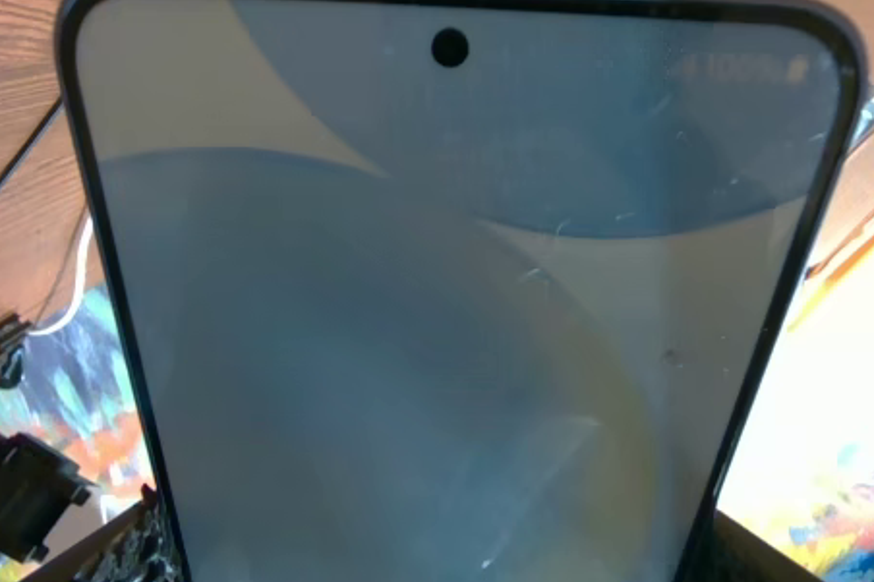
Operator: Please tell me how far I should go up or down in the gripper's own frame to center on the phone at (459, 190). [cm]
Robot: 5.4 centimeters up
Operator: side-to-side offset of the phone from fingertips
[cm]
Robot: 0.3 centimeters to the right
